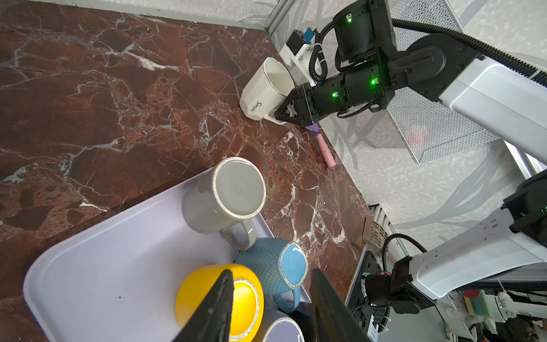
[request] Treating the image as a 2D array with row 0 at the bottom, is the upside-down yellow mug near x=195, y=292 in a lower-numbered row than the white mug near x=263, y=88?
[reply] yes
[request] Trimming the image upward from its lower edge, which of the upside-down yellow mug near x=195, y=292 or the white mug near x=263, y=88 is the last to be trimmed off?
[reply] the white mug
[request] To make 'the upside-down yellow mug near x=195, y=292 is ___ the camera than the white mug near x=263, y=88' true, which would you put in the blank, farther from or closer to?
[reply] closer to
[request] If the gripper must move away from the upside-down yellow mug near x=195, y=292, should it shift right or left in this view?
[reply] right
